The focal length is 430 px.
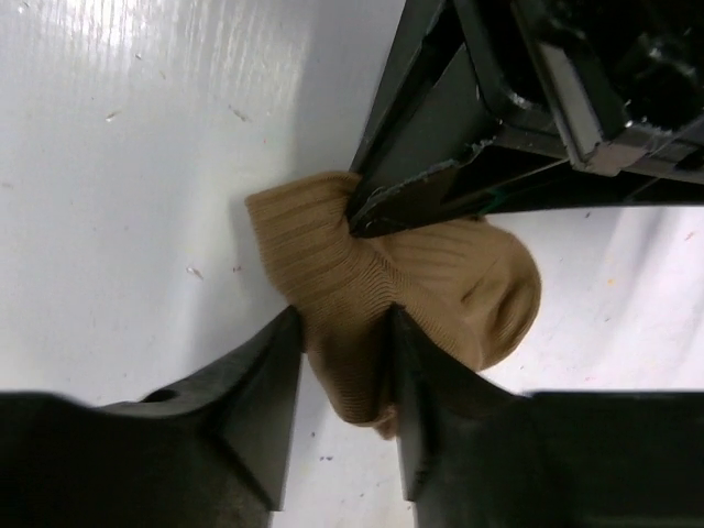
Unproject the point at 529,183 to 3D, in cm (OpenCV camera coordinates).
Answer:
(4.8, -2.3, 12.4)

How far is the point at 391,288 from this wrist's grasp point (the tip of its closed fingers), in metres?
0.020

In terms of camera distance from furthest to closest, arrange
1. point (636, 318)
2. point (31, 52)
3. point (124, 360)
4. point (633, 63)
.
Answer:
point (636, 318), point (124, 360), point (31, 52), point (633, 63)

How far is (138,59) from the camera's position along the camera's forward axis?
0.135 metres

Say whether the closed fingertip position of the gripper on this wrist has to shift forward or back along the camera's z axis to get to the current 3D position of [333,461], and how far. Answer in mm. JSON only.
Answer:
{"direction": "forward", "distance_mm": 56}

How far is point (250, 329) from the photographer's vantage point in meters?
0.172

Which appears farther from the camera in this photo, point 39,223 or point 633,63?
point 39,223

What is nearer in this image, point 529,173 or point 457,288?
point 529,173

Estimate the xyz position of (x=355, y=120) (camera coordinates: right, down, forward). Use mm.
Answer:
(-2, -52, 160)

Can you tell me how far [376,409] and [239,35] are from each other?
0.135 meters

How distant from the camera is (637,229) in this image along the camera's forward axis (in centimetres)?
21.9

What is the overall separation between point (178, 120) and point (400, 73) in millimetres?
78

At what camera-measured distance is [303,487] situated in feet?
0.670

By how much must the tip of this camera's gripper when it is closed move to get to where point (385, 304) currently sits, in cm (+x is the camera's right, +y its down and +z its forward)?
(1.4, -0.3, 0.5)

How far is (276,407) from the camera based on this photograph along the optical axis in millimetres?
103

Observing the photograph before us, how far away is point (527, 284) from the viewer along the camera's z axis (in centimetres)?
19.8

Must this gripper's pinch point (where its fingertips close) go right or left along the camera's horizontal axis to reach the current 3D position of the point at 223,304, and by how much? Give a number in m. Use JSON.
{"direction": "left", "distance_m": 0.047}

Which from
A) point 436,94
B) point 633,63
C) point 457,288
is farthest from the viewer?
point 457,288

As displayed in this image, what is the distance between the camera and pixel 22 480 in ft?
0.106

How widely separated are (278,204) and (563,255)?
0.143 m

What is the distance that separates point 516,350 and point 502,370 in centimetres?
1.2

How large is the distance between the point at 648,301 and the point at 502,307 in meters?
0.103

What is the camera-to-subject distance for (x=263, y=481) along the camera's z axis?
0.090 m

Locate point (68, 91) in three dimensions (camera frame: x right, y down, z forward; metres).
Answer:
(-0.090, -0.052, 0.131)

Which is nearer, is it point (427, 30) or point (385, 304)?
point (427, 30)

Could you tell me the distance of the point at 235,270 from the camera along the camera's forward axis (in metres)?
0.163

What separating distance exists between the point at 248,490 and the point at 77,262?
110 millimetres
